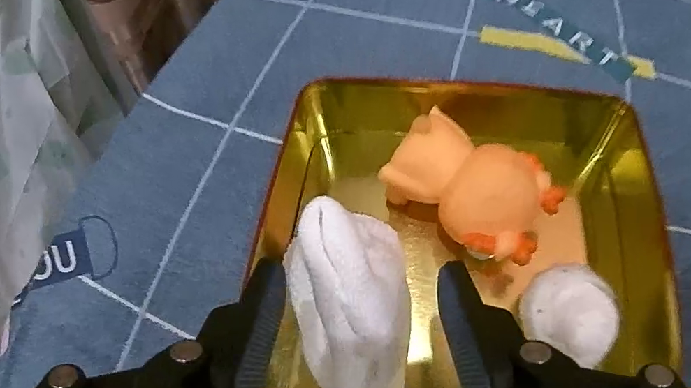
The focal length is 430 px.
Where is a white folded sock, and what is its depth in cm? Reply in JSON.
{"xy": [351, 301], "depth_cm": 12.4}
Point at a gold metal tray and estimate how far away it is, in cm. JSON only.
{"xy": [658, 232], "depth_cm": 15.4}
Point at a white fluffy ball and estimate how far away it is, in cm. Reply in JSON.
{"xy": [571, 315], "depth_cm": 15.4}
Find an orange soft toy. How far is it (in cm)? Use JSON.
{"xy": [473, 193], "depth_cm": 18.5}
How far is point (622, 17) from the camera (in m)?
0.299
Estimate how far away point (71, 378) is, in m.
0.062
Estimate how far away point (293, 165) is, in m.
0.205
